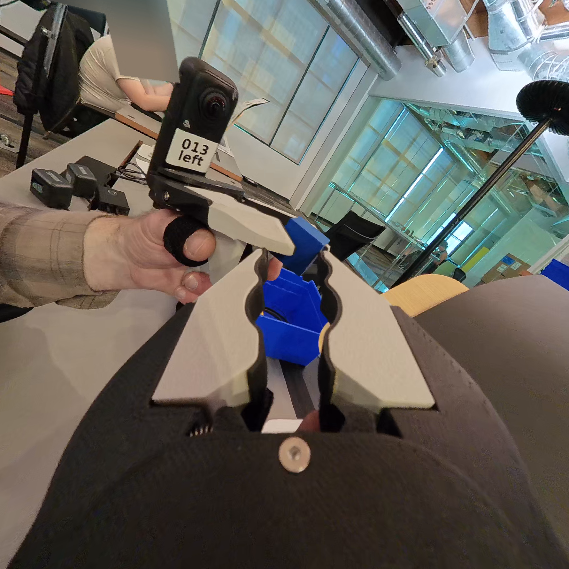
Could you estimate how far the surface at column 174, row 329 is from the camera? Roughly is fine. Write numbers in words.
eight centimetres
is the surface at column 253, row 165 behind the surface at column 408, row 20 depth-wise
yes
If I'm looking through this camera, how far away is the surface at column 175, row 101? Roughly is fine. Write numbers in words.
nineteen centimetres
